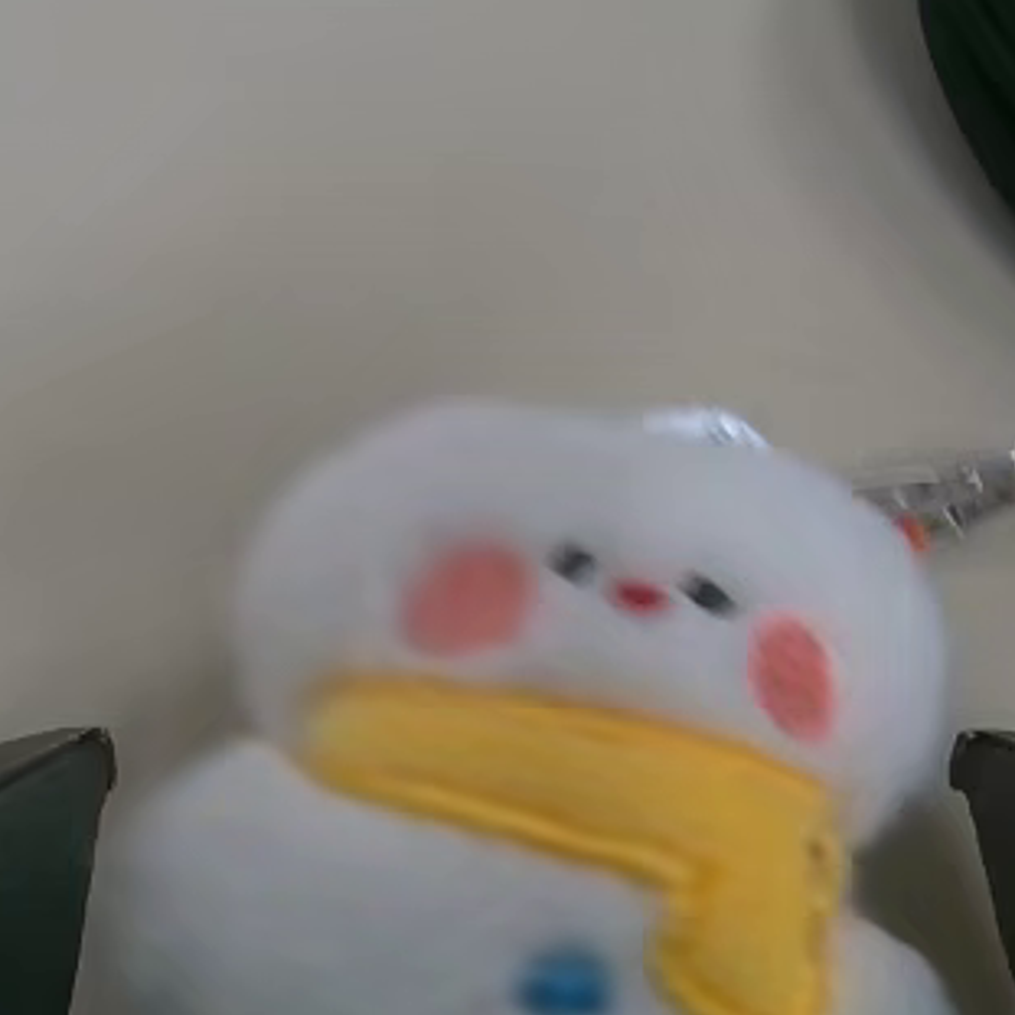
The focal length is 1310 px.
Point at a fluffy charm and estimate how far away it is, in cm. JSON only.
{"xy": [510, 983], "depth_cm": 8.4}
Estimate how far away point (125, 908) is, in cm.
9.6
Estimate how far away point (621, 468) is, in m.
0.102
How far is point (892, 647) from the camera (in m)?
0.101
